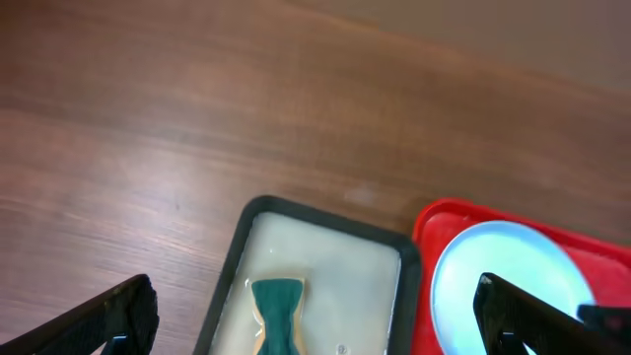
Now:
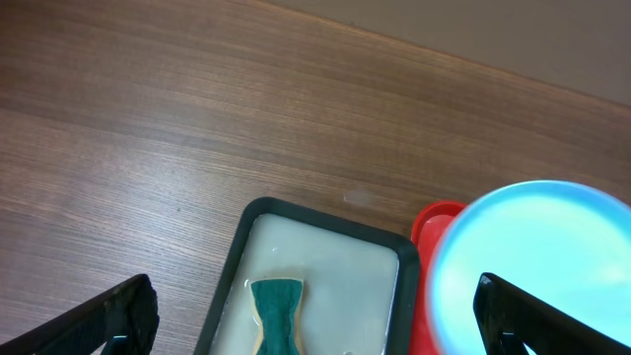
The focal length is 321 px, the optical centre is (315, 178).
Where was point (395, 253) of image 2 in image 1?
[398, 253]
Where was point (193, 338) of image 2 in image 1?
[193, 338]
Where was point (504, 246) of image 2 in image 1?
[508, 245]
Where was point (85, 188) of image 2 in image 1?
[83, 187]
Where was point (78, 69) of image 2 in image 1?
[76, 66]
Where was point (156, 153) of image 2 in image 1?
[155, 151]
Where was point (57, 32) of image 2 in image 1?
[54, 28]
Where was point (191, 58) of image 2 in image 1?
[190, 54]
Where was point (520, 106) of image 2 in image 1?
[524, 103]
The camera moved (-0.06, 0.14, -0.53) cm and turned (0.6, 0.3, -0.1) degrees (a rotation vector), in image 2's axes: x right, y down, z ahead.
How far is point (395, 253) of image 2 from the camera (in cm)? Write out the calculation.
Match in image 1: (398, 253)
Lens distortion: small
Corrected for the turn = (398, 253) rotated by (-0.6, -0.3, 0.1) degrees = (396, 257)
Shift in y = 257 - 253 = 4 px, too small to triangulate
Depth by eye ≈ 35.7 cm
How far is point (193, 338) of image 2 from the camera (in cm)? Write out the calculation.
Match in image 1: (193, 338)
Lens distortion: small
Corrected for the turn = (193, 338) rotated by (-0.6, -0.3, 0.1) degrees = (190, 342)
Shift in y = 342 - 338 = 4 px, too small to triangulate
Depth by eye ≈ 31.2 cm
